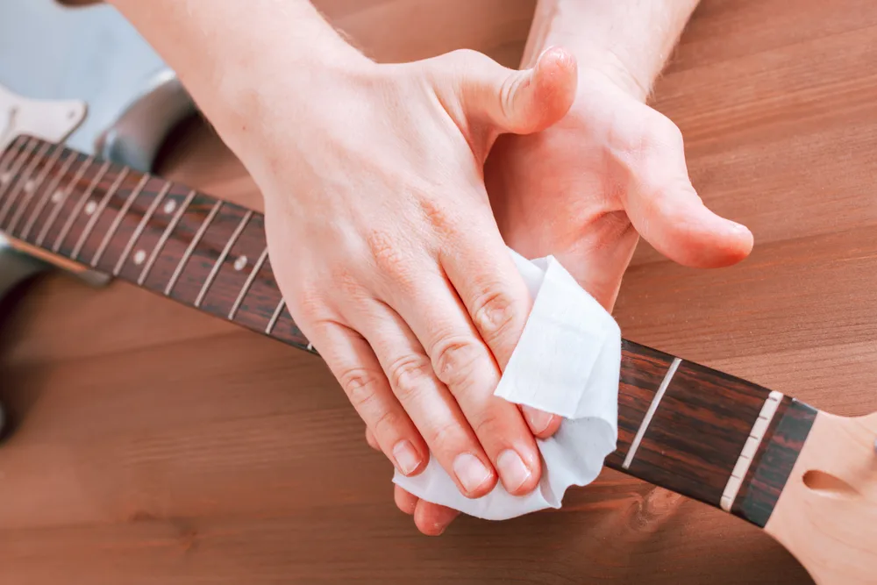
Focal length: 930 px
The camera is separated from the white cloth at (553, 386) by 12 in.
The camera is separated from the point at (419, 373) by 14 in.
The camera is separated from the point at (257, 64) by 16 in.
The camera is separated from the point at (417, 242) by 14 in.
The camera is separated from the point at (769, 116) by 16 in.
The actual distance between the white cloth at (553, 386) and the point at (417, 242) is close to 3 in.
